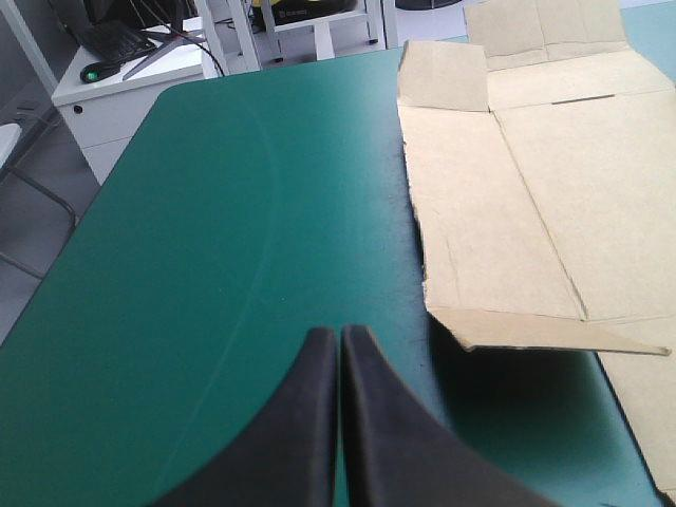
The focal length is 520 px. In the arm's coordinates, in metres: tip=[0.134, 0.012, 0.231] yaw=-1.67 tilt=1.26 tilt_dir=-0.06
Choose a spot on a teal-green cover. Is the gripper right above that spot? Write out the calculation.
Teal-green cover: at (212, 233)
Going straight down, the gripper lands: below the image
Error right in the image ≈ -0.132 m
Error up in the image ≈ 0.284 m
Image right, in the arm's axes = (cos(yaw), sin(yaw)) = (cos(-1.67), sin(-1.67)) = (-0.099, -0.995)
Image up, in the arm's axes = (-sin(yaw), cos(yaw)) = (0.995, -0.099)
Move = error right × image right + error up × image up = -0.132 × (-0.099, -0.995) + 0.284 × (0.995, -0.099) = (0.296, 0.103) m
Target = tip + move = (0.134, 0.012) + (0.296, 0.103) = (0.430, 0.115) m
Length of the move = √(0.296² + 0.103²) = 0.313 m
Lined up (within 0.02 m)? 0.313 ≥ 0.02, so no
